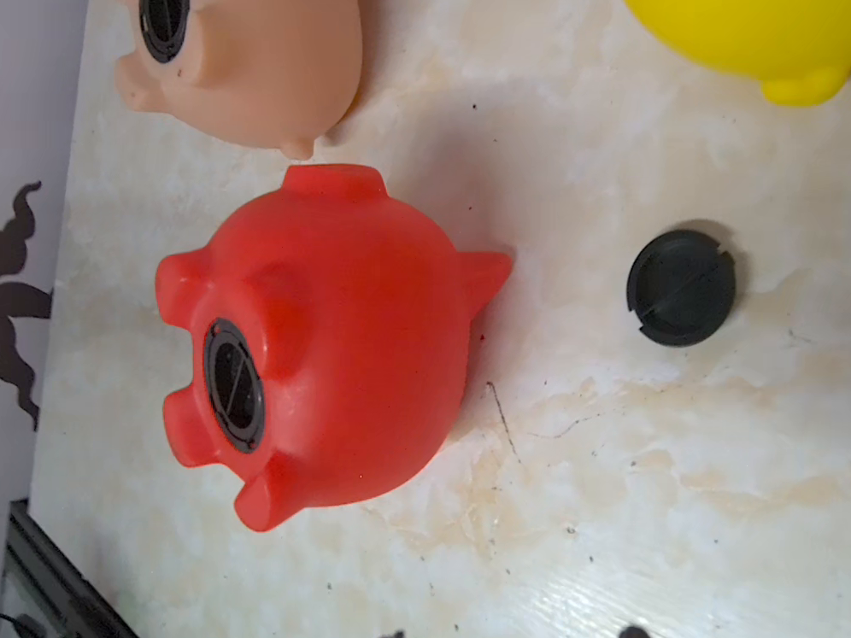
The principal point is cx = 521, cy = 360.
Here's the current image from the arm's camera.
Prompt: Estimate the offset from the camera to the red plastic pig in cm, expressed along x right, y down, z forward.
Response: -5.6, -1.2, 17.8

